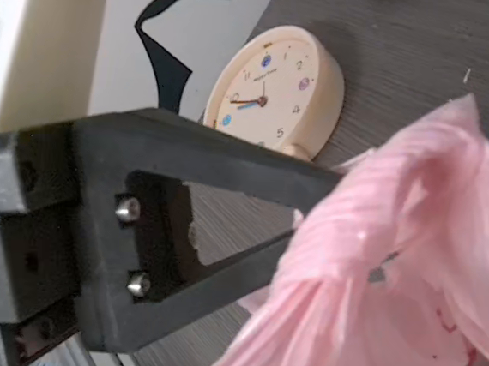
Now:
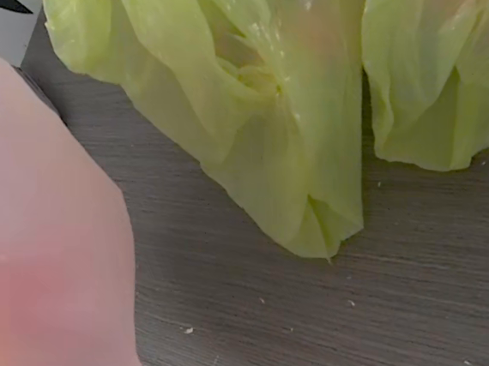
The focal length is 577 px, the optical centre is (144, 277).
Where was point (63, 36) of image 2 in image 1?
out of view
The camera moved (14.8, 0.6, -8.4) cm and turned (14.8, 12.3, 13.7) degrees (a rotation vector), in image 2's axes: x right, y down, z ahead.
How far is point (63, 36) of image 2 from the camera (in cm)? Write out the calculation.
Match in image 1: out of view, so can't triangulate
Depth by eye ≈ 32.7 cm
